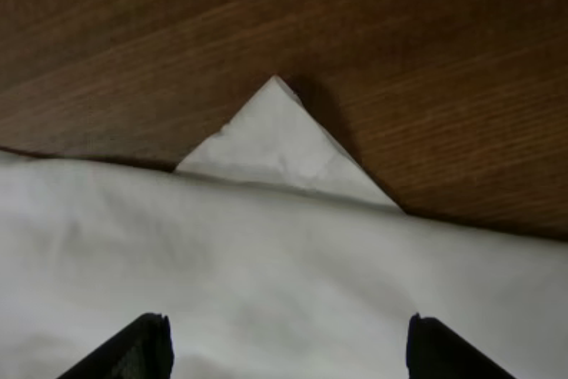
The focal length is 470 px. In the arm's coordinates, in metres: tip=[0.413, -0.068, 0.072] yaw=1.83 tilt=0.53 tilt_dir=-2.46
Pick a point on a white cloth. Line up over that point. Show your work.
White cloth: at (9, 253)
Where the gripper would land: (341, 270)
Error right in the image ≈ -0.157 m
Error up in the image ≈ 0.000 m
Image right, in the arm's axes = (cos(yaw), sin(yaw)) = (cos(1.83), sin(1.83)) = (-0.256, 0.967)
Image up, in the arm's axes = (-sin(yaw), cos(yaw)) = (-0.967, -0.256)
Move = error right * image right + error up * image up = -0.157 * (-0.256, 0.967) + 0.000 * (-0.967, -0.256) = (0.040, -0.152) m
New position = tip + move = (0.413, -0.068) + (0.040, -0.152) = (0.453, -0.220) m
Distance to move = sqrt(0.040^2 + (-0.152)^2) = 0.157 m
Already lined up (within 0.02 m)? 0.157 >= 0.02, so no
